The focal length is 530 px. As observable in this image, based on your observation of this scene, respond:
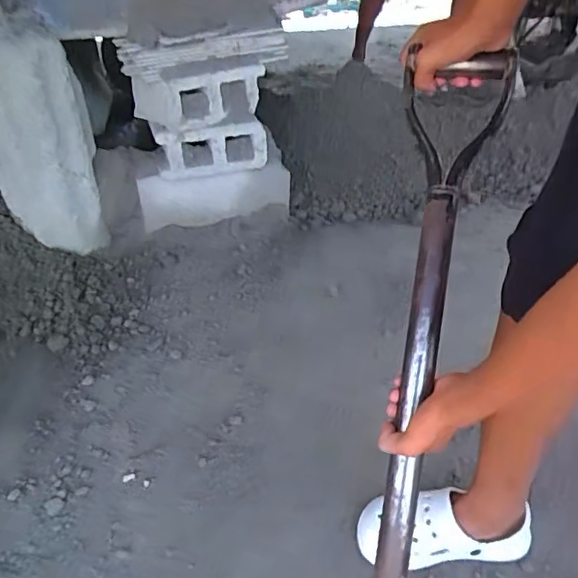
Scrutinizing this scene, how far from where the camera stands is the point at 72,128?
1136 millimetres

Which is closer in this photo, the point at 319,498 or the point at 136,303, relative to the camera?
the point at 319,498

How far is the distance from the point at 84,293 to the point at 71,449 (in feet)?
1.29

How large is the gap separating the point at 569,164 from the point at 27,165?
3.316ft

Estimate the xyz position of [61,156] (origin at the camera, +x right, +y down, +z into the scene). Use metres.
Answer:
(-0.486, -0.284, 1.125)

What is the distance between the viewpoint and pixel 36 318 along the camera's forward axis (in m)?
1.16

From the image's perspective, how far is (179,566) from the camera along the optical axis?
76.7 centimetres

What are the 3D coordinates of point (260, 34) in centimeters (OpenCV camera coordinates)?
(-6.8, -60.9, 125.7)

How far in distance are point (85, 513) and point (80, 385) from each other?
0.885ft

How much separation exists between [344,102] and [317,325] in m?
0.86

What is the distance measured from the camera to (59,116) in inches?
43.32

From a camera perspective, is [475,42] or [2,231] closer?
[475,42]

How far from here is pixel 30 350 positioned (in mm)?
1095

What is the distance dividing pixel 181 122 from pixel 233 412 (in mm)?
656

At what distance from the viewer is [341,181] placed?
157.9 centimetres

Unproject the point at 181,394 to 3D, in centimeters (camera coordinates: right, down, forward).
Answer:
(-20.0, 19.5, 98.6)

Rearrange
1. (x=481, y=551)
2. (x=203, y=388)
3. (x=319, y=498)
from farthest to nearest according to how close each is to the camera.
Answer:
(x=203, y=388) → (x=319, y=498) → (x=481, y=551)

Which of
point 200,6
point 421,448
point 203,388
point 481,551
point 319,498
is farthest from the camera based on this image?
point 200,6

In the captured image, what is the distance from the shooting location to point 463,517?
0.73 m

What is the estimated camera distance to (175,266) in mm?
1334

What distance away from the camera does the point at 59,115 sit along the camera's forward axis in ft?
3.60

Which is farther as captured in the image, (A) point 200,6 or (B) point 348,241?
(B) point 348,241

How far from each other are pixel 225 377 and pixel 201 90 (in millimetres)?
647
